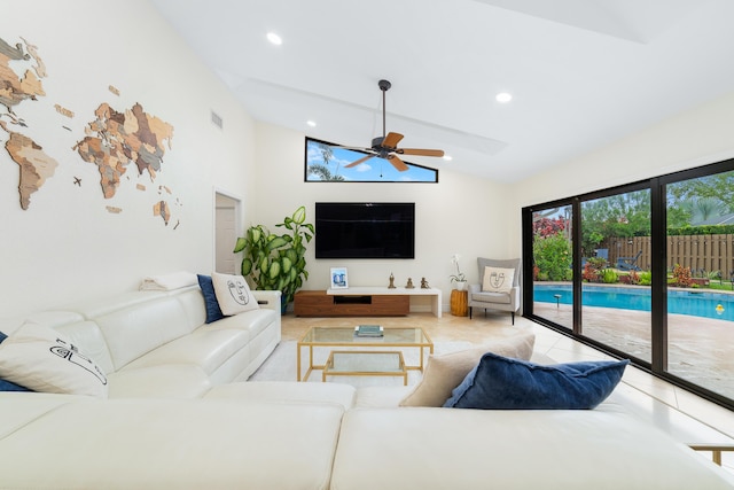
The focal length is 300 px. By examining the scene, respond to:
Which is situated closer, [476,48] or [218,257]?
[476,48]

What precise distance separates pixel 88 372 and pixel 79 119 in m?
1.82

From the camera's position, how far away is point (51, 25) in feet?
6.28

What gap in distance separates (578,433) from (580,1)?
7.73 ft

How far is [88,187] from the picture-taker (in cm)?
219

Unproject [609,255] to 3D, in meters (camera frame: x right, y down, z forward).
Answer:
(2.83, 0.12, 3.53)

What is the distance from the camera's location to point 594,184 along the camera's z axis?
343 cm

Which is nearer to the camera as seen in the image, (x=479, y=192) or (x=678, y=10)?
(x=678, y=10)

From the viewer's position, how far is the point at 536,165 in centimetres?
427

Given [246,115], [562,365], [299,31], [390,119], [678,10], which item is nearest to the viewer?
[562,365]

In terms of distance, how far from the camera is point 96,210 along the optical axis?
2.25 metres

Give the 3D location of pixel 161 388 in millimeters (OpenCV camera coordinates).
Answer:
(-1064, 741, 1562)

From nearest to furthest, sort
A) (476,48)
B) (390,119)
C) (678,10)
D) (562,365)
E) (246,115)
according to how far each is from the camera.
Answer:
(562,365), (678,10), (476,48), (390,119), (246,115)

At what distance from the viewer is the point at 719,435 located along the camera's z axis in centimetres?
188

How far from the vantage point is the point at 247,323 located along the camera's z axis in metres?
2.74

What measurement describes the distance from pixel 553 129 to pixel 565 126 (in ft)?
0.39

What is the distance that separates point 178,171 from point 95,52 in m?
1.17

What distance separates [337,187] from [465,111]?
2662mm

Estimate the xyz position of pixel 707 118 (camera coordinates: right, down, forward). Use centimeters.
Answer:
(256, -95, 227)

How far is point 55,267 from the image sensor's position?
6.39 ft

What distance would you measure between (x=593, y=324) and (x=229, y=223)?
536 cm

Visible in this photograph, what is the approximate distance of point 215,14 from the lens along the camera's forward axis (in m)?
2.79

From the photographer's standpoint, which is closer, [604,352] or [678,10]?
[678,10]
